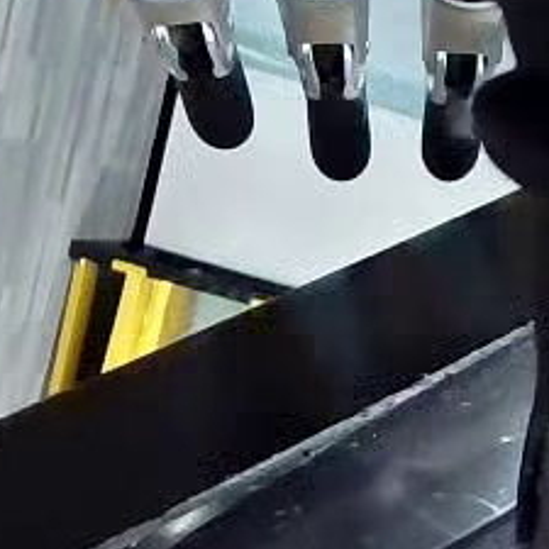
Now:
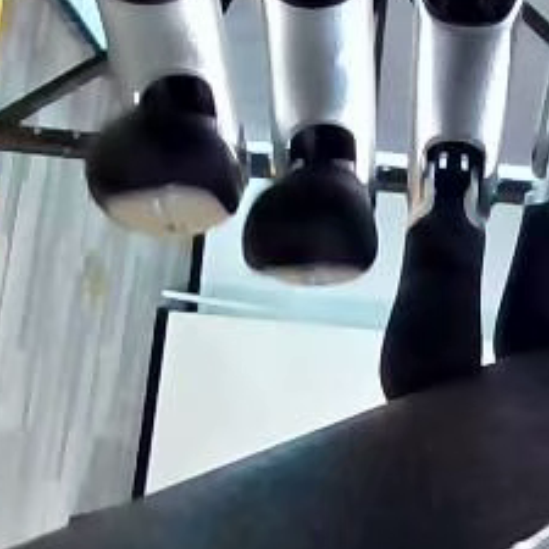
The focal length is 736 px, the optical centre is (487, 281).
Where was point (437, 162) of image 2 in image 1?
moved
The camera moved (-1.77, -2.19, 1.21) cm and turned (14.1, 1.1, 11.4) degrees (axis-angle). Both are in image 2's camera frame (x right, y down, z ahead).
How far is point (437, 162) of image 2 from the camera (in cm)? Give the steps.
Match in image 1: it moved, so can't triangulate
Estimated depth: about 14.8 cm
